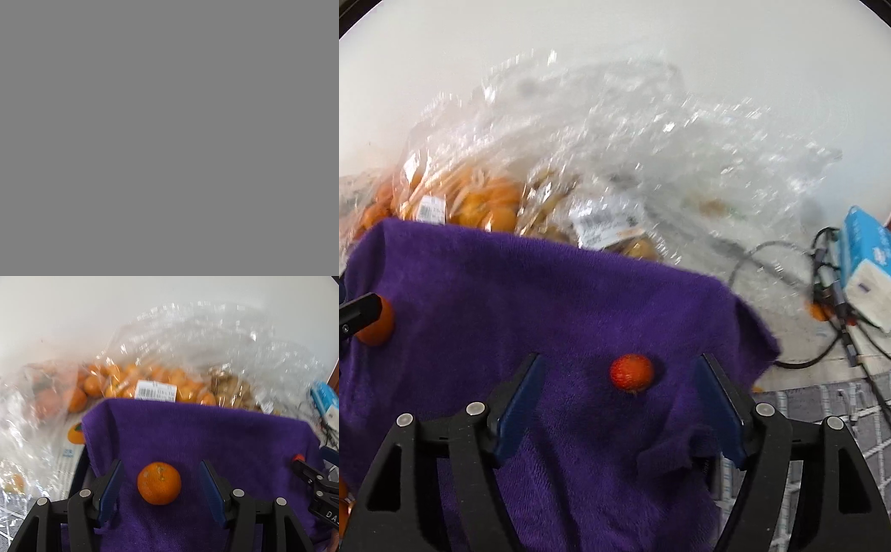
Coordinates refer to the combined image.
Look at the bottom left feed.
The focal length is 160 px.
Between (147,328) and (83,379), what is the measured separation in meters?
0.123

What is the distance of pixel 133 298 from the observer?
20.3 cm

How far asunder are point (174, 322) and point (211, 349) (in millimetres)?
78

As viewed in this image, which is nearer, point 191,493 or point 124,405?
point 191,493

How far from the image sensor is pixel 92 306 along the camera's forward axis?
20.0 centimetres

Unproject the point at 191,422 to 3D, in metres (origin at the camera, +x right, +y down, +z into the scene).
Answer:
(0.027, 0.011, 0.188)

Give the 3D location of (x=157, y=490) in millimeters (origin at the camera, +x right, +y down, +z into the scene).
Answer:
(-9, 64, 120)

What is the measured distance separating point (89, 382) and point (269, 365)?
30.4 cm

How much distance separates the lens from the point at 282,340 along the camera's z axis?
0.215 meters

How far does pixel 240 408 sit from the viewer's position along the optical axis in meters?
0.203

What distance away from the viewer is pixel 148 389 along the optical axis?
0.206 m

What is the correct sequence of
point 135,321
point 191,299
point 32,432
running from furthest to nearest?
point 191,299, point 135,321, point 32,432

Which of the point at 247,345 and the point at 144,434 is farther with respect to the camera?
the point at 247,345

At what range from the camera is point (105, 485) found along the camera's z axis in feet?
0.248

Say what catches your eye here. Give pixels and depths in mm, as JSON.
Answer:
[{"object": "purple towel", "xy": [215, 439], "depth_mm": 190}, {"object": "orange mandarin", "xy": [159, 483], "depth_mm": 123}]

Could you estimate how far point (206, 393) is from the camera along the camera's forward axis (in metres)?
0.220

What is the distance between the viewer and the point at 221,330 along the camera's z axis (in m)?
0.221

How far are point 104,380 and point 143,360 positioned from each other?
0.065 metres
